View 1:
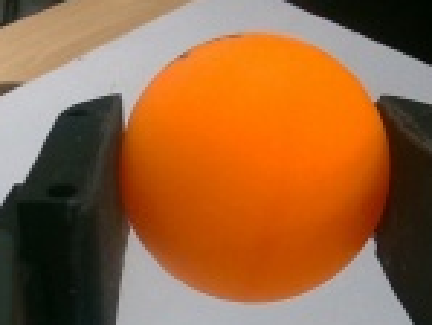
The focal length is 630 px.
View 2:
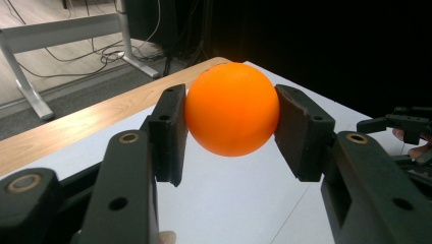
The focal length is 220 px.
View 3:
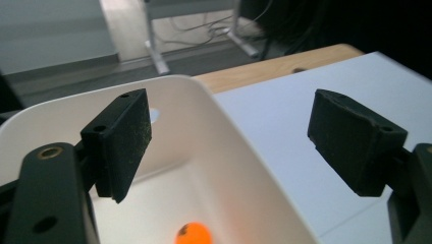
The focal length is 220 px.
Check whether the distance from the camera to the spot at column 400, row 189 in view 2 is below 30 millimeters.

no

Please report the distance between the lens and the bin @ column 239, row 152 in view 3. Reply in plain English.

About 198 millimeters from the camera.

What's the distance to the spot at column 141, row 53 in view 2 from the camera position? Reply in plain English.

Depth: 2117 millimeters.

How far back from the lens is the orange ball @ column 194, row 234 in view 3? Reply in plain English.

It's about 250 millimeters away.

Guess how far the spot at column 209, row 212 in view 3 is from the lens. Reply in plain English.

Its depth is about 281 millimeters.

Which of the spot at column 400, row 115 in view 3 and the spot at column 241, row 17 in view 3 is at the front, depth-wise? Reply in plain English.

The spot at column 400, row 115 in view 3 is closer.

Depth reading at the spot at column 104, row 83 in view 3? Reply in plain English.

It's about 1517 millimeters away.

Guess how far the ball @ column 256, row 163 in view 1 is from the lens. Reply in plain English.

Looks like 90 millimeters.

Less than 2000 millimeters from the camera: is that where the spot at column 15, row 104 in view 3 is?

yes

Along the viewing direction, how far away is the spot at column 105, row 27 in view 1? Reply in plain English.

Roughly 544 millimeters from the viewpoint.

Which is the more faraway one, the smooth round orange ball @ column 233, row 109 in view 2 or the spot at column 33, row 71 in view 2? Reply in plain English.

The farther one is the spot at column 33, row 71 in view 2.

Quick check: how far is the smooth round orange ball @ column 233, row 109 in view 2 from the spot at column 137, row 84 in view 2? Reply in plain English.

Somewhere around 1770 millimeters.

